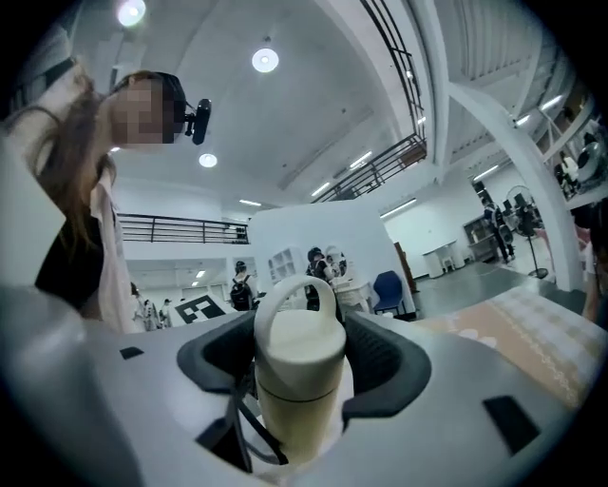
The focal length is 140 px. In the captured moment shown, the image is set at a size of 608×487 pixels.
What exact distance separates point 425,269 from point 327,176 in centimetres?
608.3

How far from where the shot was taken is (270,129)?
13.503ft

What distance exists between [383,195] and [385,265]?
2563 mm

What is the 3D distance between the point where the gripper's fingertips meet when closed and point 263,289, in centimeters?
421.4

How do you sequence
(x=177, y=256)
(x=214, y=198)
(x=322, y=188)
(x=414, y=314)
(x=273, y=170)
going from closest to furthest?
(x=414, y=314) → (x=177, y=256) → (x=214, y=198) → (x=273, y=170) → (x=322, y=188)

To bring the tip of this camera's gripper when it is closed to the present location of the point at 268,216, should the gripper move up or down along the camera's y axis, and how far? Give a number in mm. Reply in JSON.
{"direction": "up", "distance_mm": 793}

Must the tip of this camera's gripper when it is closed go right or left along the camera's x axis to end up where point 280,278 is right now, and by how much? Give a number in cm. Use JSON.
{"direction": "left", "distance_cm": 50.8}

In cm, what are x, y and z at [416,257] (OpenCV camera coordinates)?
(358.9, 51.4, 375.8)

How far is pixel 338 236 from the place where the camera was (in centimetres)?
276.0

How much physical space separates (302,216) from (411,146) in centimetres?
385.0

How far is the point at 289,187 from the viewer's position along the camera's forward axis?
23.438 feet

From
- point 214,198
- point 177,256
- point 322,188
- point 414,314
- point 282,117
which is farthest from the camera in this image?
point 322,188

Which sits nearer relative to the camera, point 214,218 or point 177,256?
point 177,256

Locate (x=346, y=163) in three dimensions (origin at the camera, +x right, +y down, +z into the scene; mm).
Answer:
(2263, -3915, 6551)

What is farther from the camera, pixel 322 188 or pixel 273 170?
pixel 322 188

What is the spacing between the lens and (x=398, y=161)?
3444 mm

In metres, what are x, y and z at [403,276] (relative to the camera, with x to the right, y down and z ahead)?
(1.605, 0.560, 1.952)

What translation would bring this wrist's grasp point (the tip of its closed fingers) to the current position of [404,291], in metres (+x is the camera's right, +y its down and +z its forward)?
(1.621, 0.744, 1.797)

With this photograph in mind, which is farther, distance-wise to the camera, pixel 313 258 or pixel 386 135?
pixel 386 135

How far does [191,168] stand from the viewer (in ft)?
13.325

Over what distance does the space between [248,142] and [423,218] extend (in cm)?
631.0

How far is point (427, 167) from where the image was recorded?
279.2 centimetres

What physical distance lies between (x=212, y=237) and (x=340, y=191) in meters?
4.577

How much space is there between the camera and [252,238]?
463.8 cm

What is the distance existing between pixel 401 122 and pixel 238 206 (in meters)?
7.479

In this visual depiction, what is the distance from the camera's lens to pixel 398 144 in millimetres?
3245

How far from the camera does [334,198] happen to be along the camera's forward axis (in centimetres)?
472.6
